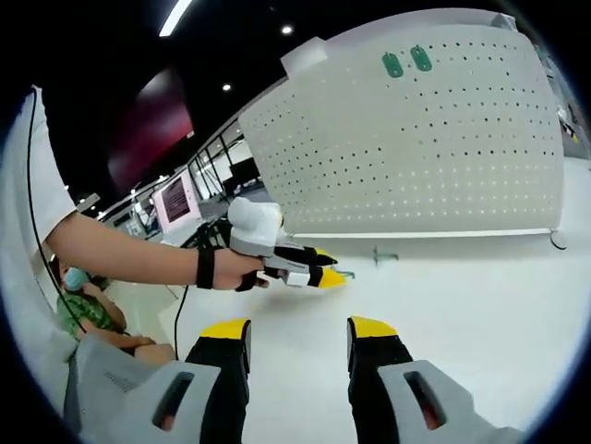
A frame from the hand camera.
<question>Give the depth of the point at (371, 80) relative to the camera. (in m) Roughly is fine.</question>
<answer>0.24 meters</answer>
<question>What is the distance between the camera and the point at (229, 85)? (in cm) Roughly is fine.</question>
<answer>286 centimeters</answer>
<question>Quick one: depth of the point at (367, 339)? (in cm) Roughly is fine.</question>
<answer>8 centimeters</answer>
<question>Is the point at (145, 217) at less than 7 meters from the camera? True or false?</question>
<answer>True</answer>
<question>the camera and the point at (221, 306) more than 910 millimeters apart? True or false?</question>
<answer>False</answer>
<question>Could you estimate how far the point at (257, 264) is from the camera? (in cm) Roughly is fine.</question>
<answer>27 centimeters</answer>
